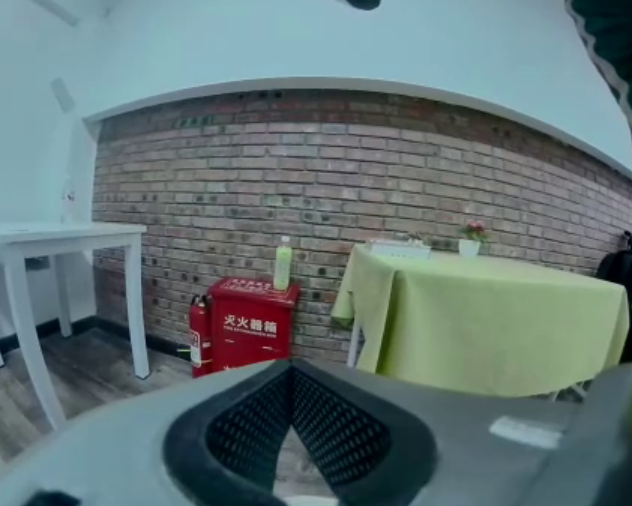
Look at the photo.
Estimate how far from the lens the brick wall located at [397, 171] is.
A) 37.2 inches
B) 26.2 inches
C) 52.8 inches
A) 37.2 inches
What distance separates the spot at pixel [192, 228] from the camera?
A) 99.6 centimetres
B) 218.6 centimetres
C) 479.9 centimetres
A) 99.6 centimetres
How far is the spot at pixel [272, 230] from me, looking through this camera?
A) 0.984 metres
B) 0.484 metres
A) 0.984 metres
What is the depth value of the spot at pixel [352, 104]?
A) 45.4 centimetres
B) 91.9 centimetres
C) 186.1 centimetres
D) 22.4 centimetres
B) 91.9 centimetres
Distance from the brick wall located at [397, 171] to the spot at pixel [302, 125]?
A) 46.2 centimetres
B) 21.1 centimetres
A) 46.2 centimetres
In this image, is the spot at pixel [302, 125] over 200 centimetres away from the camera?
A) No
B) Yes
A) No
